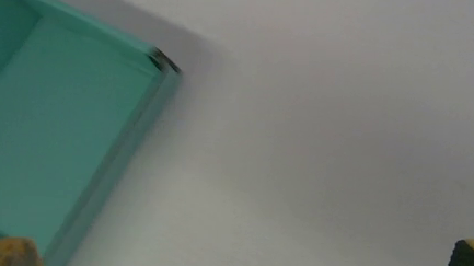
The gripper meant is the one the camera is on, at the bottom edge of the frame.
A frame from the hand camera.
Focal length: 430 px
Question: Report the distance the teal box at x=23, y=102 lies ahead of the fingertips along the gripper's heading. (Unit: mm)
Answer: It's 159 mm.

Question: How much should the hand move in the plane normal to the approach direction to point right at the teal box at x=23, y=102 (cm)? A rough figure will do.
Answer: Move 13 cm to the left and 4 cm down.

